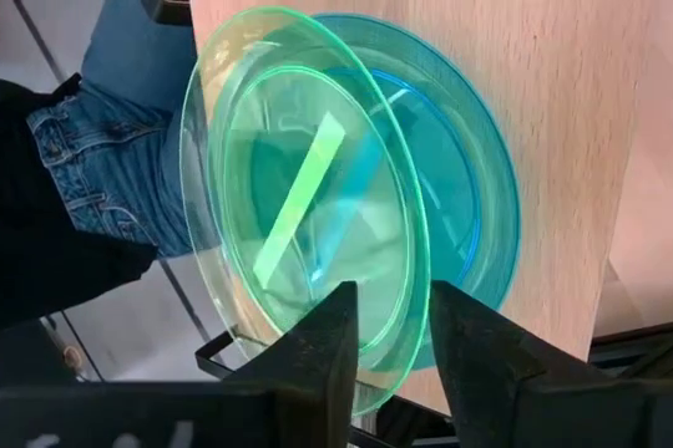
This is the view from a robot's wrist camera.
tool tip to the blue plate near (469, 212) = 5.8 cm
